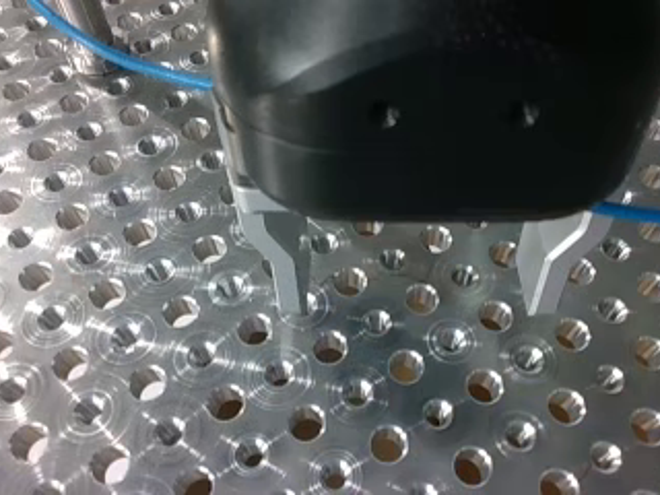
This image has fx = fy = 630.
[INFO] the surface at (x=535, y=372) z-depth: 6.1 inches
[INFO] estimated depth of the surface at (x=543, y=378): 6.0 inches
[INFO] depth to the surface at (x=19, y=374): 6.2 inches
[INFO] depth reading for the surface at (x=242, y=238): 7.0 inches
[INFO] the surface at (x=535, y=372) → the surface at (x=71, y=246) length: 5.0 inches
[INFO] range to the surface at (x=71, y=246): 7.0 inches
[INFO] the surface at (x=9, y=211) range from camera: 7.3 inches
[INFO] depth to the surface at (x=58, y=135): 7.8 inches
